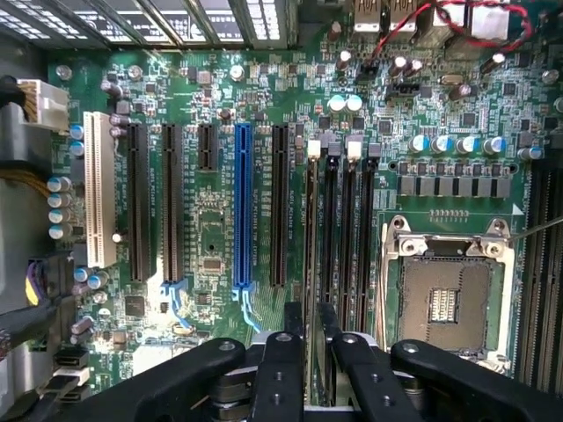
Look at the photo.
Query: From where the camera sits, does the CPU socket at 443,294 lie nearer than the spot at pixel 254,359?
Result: nope
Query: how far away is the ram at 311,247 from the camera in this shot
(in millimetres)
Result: Roughly 195 mm.
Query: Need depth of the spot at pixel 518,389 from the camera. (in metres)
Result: 0.082 m or so.
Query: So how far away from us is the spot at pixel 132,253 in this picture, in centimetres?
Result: It's 19.3 cm away.
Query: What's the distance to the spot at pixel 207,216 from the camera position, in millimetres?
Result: Around 199 mm.
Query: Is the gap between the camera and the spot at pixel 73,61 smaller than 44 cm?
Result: yep
